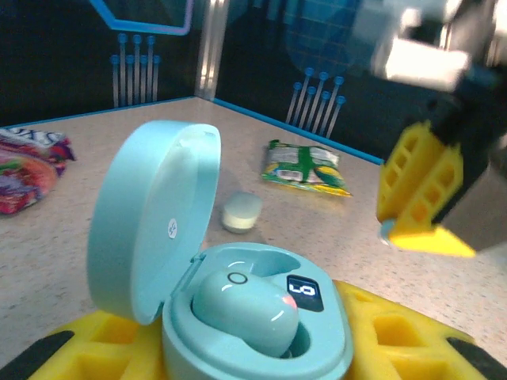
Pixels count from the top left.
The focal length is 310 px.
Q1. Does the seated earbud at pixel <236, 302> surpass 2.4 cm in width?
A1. nope

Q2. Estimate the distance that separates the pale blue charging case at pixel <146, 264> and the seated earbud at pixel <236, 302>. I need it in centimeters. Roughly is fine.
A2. 2 cm

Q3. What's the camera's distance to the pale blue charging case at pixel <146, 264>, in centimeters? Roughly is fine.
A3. 6 cm

